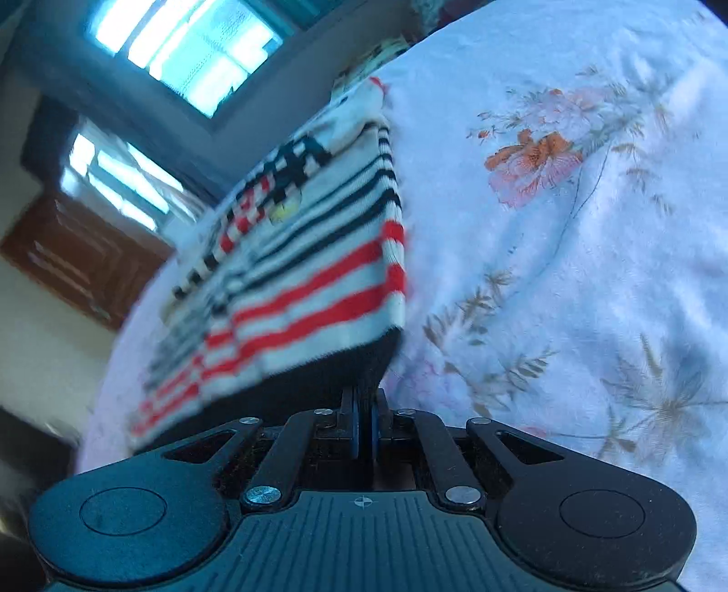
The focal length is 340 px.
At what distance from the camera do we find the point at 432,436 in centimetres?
7.9

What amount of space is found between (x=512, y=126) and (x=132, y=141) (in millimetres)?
2188

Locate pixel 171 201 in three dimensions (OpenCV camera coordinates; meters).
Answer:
(-2.121, -1.253, 3.139)

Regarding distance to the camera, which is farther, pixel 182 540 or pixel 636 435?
pixel 636 435

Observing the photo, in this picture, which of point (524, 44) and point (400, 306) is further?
point (524, 44)

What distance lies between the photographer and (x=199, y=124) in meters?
1.685

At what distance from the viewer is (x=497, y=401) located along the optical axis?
133 millimetres

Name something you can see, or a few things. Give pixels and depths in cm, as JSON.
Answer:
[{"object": "bedsheet", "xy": [568, 273], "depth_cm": 13.5}]

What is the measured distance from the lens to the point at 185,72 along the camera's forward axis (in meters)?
1.499

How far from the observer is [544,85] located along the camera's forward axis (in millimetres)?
203

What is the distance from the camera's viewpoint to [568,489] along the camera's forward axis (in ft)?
0.168

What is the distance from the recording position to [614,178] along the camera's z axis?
0.435 feet

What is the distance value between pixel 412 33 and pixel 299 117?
2.696 feet

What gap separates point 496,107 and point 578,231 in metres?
0.164

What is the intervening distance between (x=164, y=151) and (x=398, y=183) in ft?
6.638

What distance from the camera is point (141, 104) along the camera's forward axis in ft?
4.709

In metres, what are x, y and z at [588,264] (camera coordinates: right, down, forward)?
(0.103, -0.023, 0.129)

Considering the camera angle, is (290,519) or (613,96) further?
(613,96)
